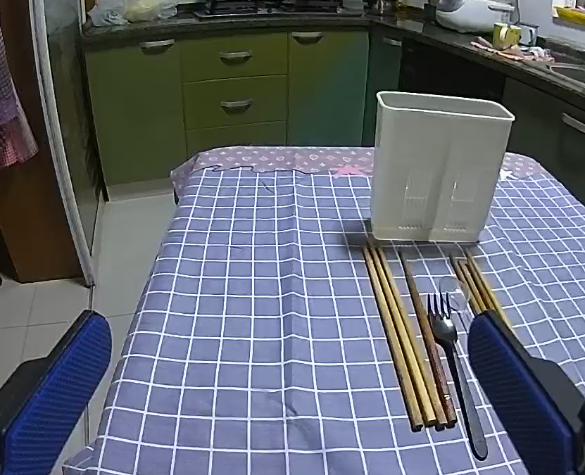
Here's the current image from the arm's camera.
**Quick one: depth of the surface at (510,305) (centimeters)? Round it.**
40 centimeters

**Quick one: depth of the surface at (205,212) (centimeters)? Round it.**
54 centimeters

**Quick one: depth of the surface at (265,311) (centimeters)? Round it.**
40 centimeters

